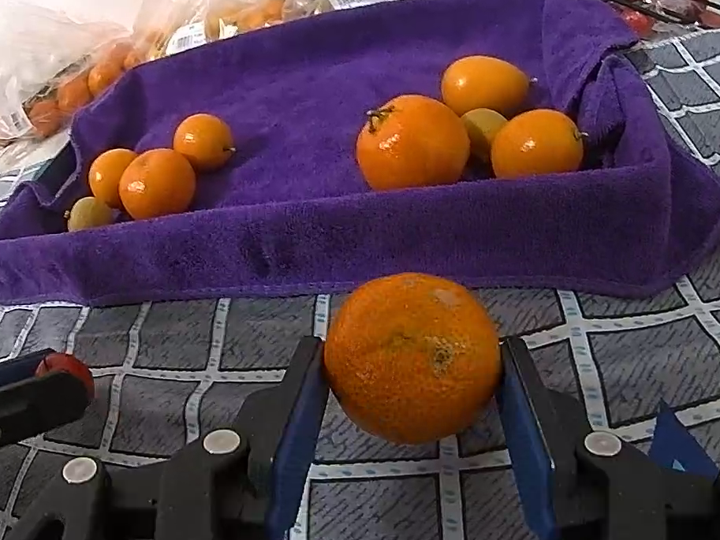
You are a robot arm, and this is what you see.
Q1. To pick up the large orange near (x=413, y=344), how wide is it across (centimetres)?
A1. Probably around 4.0 centimetres.

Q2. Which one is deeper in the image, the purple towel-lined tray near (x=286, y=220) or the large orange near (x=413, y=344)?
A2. The more distant is the purple towel-lined tray.

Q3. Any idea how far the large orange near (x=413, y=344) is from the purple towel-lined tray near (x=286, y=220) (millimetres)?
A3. About 76 millimetres.

